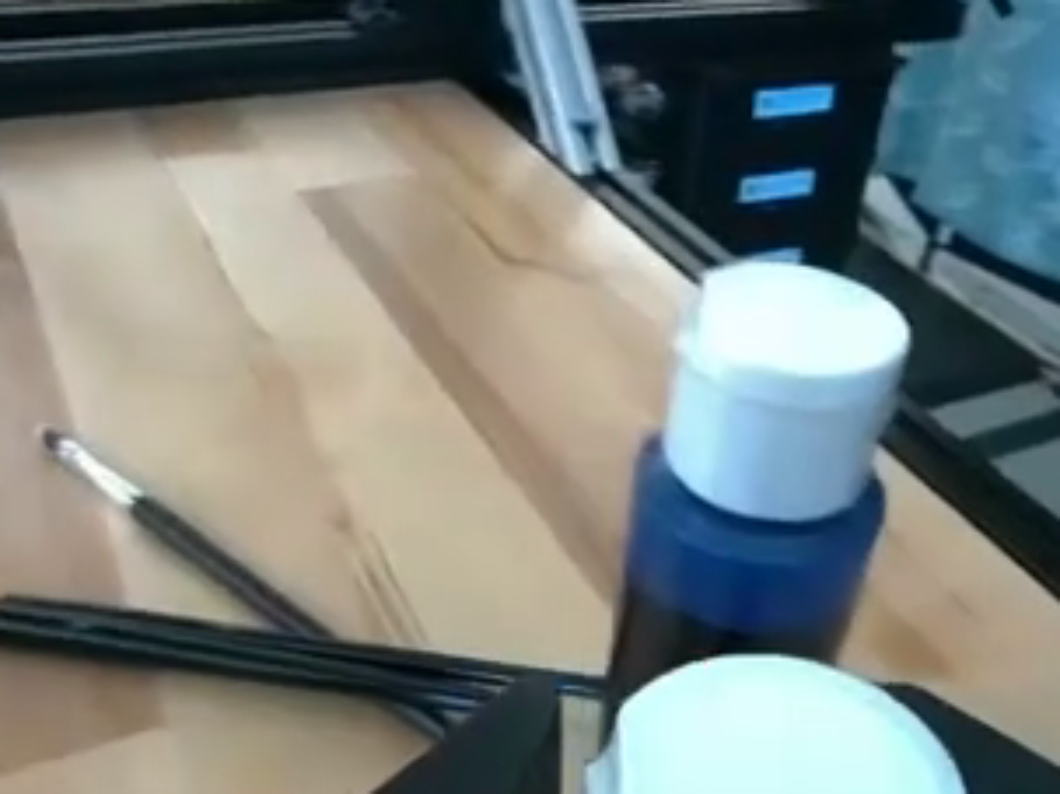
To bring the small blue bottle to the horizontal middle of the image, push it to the left.
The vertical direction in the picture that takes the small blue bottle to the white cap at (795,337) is up.
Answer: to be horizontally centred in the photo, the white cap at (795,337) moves left.
